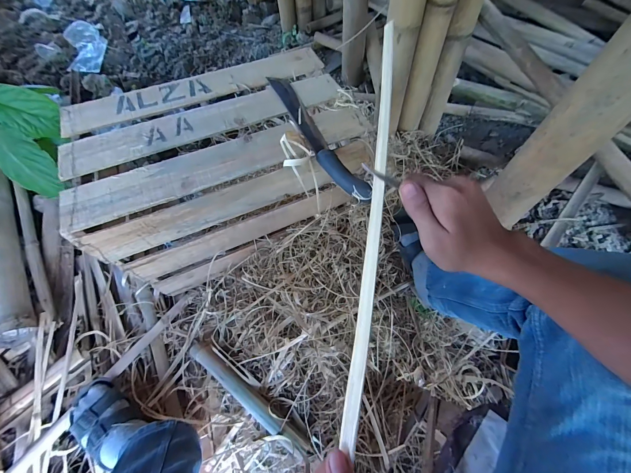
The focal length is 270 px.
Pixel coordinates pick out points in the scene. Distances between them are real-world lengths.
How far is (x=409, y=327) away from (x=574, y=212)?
1.903 feet

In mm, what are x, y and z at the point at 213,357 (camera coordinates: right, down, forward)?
(-248, 295, 655)

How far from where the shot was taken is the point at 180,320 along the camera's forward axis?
2.349 feet

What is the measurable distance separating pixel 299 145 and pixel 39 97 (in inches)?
29.64

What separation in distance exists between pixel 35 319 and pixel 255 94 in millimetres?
751

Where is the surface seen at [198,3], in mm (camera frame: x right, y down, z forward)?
(-647, -1283, 1480)

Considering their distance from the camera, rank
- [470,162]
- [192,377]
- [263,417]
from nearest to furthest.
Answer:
1. [263,417]
2. [192,377]
3. [470,162]

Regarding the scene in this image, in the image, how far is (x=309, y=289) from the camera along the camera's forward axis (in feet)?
2.172

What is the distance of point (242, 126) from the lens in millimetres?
557

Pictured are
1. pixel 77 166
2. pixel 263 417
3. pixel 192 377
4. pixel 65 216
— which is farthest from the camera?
pixel 192 377

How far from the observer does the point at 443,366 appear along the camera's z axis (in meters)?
0.643

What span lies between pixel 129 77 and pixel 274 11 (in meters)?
0.825

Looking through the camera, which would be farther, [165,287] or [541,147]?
[165,287]

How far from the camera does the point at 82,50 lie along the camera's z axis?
124.2 cm

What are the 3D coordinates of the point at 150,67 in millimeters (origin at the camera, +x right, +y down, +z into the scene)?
(-757, -777, 1234)

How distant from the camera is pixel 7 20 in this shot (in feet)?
4.468

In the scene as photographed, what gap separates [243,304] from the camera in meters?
0.715

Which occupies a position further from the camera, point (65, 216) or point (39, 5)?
point (39, 5)

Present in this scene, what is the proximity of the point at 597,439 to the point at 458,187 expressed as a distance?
0.281 metres

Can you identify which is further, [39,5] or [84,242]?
[39,5]

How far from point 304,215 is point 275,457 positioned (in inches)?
21.79

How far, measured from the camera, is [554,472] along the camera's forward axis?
0.283 m

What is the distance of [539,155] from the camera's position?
0.515 meters
